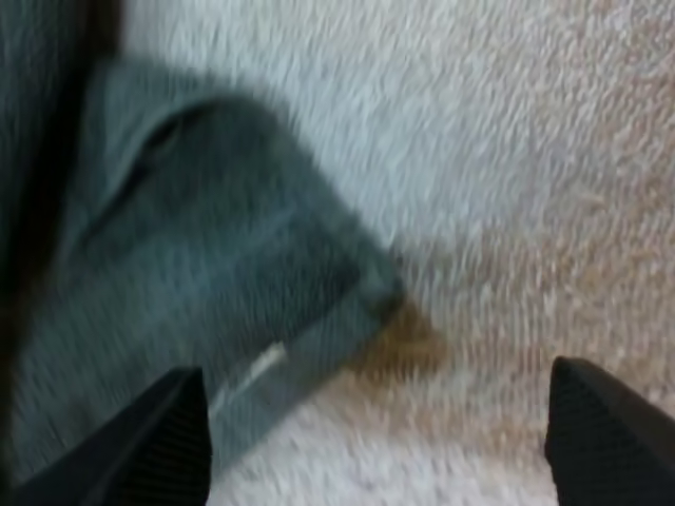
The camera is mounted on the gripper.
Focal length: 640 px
The camera depth at the spot at pixel x=341, y=171 is 0.20 m.
The distance of the spot at pixel x=411, y=211 from the spot at pixel x=586, y=39 is about 0.07 m.
Between the spot at pixel x=341, y=171 and the spot at pixel x=419, y=436, the distance is 0.08 m.
The spot at pixel x=110, y=246 and the spot at pixel x=467, y=303 are 0.11 m apart.
From where the picture was taken, the spot at pixel x=586, y=39 is about 0.18 m away.
The range from the camera to the spot at pixel x=419, y=436 is 0.19 m.
The camera sees the spot at pixel x=110, y=246 at a depth of 0.20 m.
Looking through the camera, the spot at pixel x=411, y=211 is about 0.19 m away.
